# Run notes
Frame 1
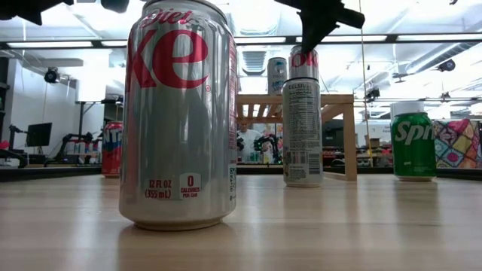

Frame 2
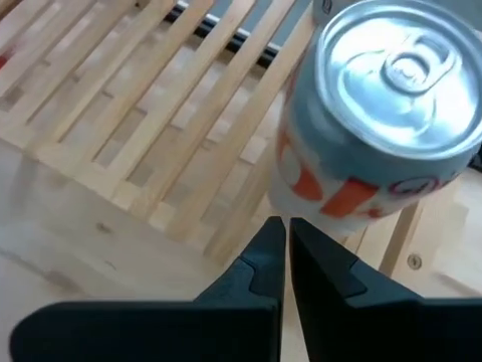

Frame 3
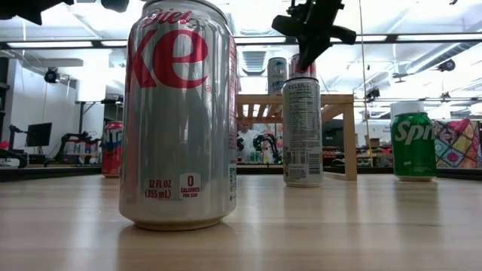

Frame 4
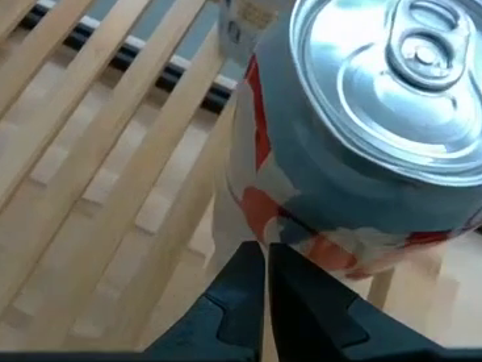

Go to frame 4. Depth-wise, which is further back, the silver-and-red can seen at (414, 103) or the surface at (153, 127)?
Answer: surface at (153, 127)
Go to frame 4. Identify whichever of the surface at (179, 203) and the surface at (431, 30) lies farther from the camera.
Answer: surface at (179, 203)
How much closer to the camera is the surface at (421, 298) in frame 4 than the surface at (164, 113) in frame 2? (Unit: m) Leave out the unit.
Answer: 0.03
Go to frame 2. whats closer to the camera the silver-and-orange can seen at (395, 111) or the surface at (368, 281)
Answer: surface at (368, 281)
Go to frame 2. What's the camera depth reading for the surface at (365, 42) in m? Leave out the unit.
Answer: 0.09
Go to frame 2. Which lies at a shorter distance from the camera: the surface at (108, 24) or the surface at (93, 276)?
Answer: surface at (108, 24)
